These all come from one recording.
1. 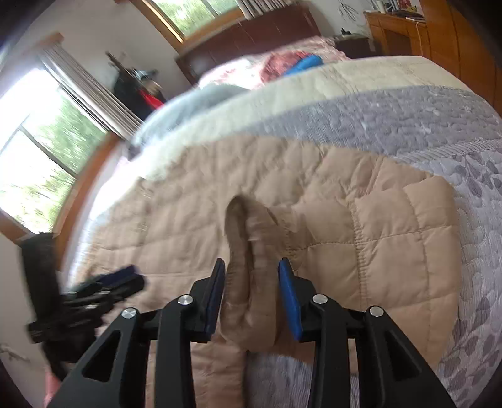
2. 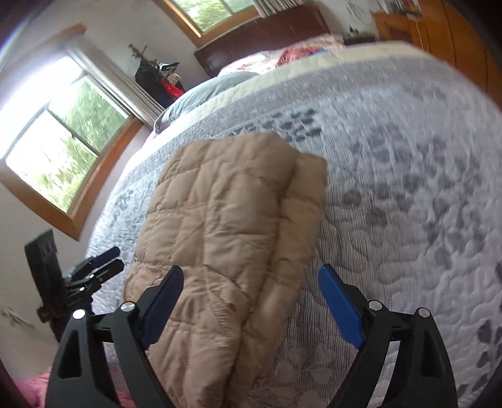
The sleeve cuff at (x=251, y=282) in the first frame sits 11.8cm from the camera.
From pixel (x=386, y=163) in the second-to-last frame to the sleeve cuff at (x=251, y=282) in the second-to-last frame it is 17.0cm.
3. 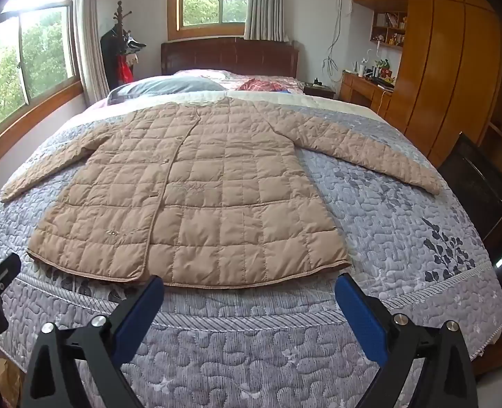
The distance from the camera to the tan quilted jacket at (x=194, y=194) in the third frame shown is 30.0cm.
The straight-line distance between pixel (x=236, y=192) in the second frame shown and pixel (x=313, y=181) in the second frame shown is 6.4cm.
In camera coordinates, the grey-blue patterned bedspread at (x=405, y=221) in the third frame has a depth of 30.6cm.
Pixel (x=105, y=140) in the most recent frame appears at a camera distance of 43.3cm.
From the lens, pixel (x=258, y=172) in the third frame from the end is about 22.0cm away.
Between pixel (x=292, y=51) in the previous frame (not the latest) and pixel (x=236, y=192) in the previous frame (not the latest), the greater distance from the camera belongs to pixel (x=292, y=51) in the previous frame (not the latest).
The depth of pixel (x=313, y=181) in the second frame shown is 15.4cm.
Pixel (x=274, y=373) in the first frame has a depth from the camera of 12.1cm.
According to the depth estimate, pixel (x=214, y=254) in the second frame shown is 14.8cm from the camera.
